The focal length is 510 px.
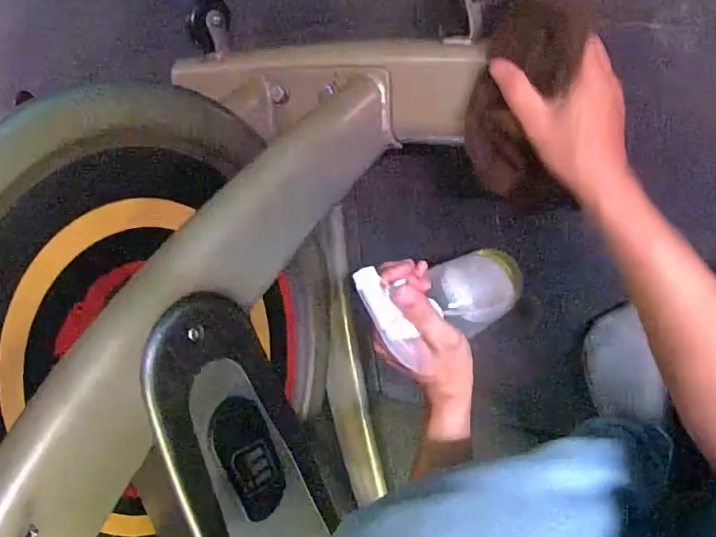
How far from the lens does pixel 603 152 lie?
1.029 feet

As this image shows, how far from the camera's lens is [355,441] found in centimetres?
62.6

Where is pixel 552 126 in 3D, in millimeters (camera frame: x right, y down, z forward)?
(135, -100, 329)

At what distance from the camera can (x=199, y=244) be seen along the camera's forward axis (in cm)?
32.2

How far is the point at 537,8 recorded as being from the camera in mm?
334

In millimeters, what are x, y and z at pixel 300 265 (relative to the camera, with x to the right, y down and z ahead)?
(-59, -2, 518)

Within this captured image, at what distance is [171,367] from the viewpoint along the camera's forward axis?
0.285 m

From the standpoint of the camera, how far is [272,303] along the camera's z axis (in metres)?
0.497

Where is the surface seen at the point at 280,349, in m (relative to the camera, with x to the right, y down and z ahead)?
(-0.082, 0.082, 0.513)

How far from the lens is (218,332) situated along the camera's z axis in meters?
0.326

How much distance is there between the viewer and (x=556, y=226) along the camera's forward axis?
49.6cm

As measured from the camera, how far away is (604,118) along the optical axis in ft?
1.030
